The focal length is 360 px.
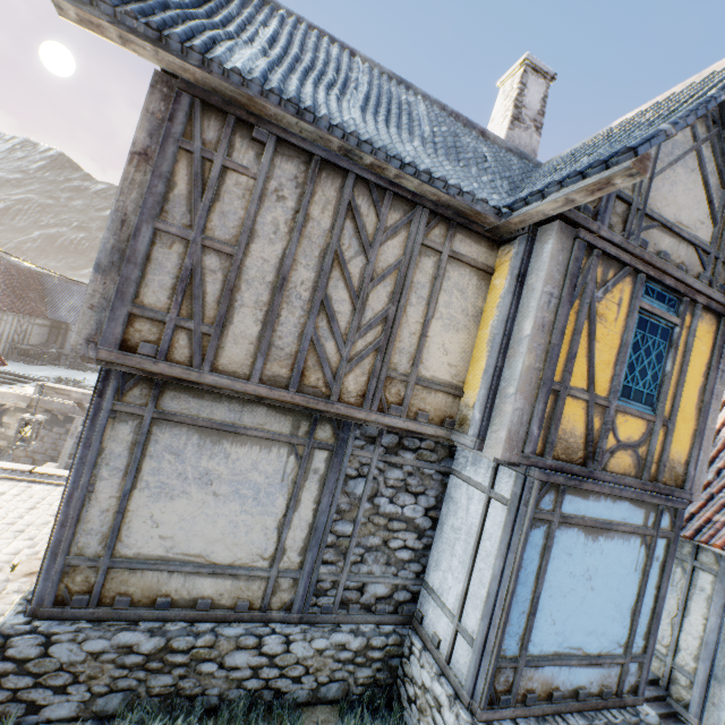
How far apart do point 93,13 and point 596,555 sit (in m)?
8.02

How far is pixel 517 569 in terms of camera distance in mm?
4312

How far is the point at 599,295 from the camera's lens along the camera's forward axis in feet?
15.3

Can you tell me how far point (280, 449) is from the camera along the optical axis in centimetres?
487

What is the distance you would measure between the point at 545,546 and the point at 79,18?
23.9 feet

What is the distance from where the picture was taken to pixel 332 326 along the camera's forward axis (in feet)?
14.4

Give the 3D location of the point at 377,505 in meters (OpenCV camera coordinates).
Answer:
(0.23, 2.14, 5.41)

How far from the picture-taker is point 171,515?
4.45 meters

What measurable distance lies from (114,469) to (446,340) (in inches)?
173

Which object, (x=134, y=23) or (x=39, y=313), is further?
(x=39, y=313)

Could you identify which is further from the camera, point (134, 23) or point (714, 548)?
point (714, 548)

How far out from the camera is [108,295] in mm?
3656

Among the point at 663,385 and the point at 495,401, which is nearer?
the point at 495,401

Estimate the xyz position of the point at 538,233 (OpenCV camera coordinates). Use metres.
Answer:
(2.28, -1.66, 4.69)

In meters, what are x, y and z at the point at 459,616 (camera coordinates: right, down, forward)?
(1.29, 3.39, 4.84)

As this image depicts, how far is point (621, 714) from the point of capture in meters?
4.95

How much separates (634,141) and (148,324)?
4922mm

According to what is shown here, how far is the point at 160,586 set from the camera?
4449mm

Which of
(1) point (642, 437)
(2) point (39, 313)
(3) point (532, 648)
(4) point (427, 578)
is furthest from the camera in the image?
(2) point (39, 313)

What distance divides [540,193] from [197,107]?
3.83 meters

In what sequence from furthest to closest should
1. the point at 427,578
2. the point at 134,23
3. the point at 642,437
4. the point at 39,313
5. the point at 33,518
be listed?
the point at 39,313 → the point at 33,518 → the point at 427,578 → the point at 642,437 → the point at 134,23

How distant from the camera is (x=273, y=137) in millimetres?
4055

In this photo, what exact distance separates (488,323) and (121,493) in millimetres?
5072
